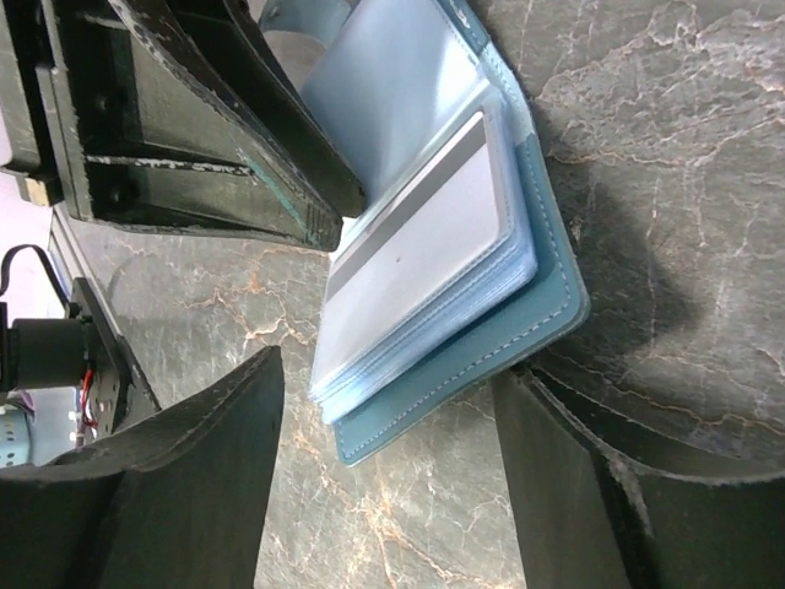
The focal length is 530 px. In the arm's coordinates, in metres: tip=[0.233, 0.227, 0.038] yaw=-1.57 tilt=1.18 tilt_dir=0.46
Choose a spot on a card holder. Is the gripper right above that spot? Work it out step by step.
Card holder: pixel (542, 312)
Going straight down, the gripper lands at: (387, 355)
Error right in the picture: about 0.051 m
Error up in the picture: about 0.010 m
Picture right, in the arm's axes = (cos(yaw), sin(yaw)) = (cos(-1.57), sin(-1.57)) = (0.001, -1.000)
Picture up, in the arm's axes = (-sin(yaw), cos(yaw)) = (1.000, 0.001)
Move = error right * picture right + error up * picture up = 0.051 * (0.001, -1.000) + 0.010 * (1.000, 0.001) = (0.010, -0.051) m
Target = tip + move = (0.233, 0.227) + (0.010, -0.051) = (0.243, 0.176) m
Distance to move = sqrt(0.010^2 + (-0.051)^2) = 0.052 m
Lined up (within 0.02 m)? 0.052 >= 0.02, so no
